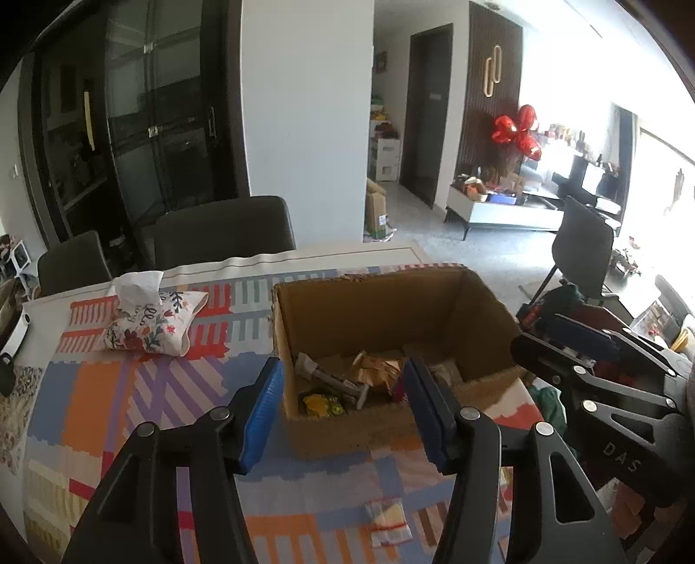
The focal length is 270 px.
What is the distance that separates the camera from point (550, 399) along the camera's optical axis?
0.392m

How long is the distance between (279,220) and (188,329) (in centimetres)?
33.2

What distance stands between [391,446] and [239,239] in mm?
543

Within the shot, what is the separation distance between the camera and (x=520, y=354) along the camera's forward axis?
126 millimetres

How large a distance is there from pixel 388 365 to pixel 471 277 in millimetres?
146

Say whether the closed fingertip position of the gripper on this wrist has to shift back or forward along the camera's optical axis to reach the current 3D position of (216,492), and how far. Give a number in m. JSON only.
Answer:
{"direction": "back", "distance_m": 0.085}

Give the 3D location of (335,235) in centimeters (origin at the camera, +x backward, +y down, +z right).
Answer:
(-146.1, -33.0, -5.0)

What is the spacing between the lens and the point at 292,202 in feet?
4.173

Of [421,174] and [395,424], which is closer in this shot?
[395,424]

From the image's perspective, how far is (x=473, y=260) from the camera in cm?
191.9

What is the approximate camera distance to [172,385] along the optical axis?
32.3 centimetres

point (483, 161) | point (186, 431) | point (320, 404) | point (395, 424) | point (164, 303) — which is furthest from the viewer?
point (483, 161)

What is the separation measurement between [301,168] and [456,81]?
1.820 meters

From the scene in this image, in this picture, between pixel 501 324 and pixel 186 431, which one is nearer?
pixel 186 431

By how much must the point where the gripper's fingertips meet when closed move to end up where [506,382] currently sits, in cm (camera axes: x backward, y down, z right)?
(-7.3, 4.5, 14.9)

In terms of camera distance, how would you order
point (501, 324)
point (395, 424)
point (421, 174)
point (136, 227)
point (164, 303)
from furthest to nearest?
point (421, 174), point (136, 227), point (164, 303), point (501, 324), point (395, 424)

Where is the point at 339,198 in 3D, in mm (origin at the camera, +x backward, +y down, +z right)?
(-1321, -503, -22)

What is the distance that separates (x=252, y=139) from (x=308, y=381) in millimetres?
1126

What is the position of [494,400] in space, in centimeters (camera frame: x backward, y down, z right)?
(-23.8, 11.4, 16.2)

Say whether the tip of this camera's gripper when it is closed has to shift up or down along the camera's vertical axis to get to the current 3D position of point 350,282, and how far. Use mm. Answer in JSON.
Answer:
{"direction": "up", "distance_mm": 48}

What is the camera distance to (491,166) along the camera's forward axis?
2065mm

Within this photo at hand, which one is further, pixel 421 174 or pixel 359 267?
pixel 421 174

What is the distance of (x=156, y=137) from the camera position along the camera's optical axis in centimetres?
92.6

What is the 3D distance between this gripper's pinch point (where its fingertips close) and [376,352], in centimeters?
25.4

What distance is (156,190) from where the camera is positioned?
111.3 centimetres

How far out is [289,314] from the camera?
0.953 ft

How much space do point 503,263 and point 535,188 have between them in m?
1.299
